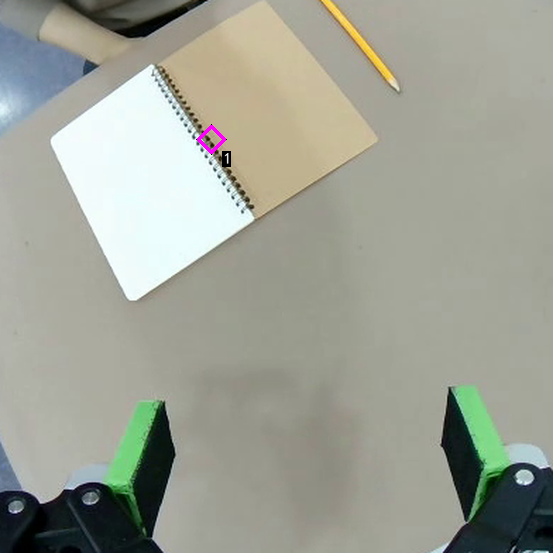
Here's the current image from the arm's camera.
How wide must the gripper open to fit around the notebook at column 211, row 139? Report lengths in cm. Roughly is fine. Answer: 28 centimeters
